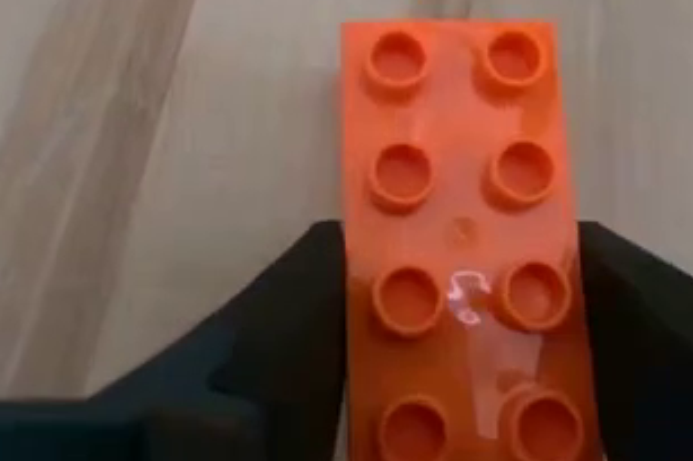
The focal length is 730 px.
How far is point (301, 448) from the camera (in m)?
0.072
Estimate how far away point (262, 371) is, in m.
0.063
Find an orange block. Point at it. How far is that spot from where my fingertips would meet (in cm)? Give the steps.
Where the fingertips would meet: pixel (456, 249), depth ≈ 10.9 cm
Orange block: pixel (468, 360), depth ≈ 9.1 cm
Ahead = object depth - fingertip depth = 9.1 - 10.9 = -1.8 cm
Right of the fingertips ≈ 0.0 cm
Down from the fingertips ≈ 1.1 cm
Straight-line distance = √(ahead² + right² + down²) = √((-1.8)² + 0.0² + 1.1²) = 2.1 cm
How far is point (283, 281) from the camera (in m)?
0.083
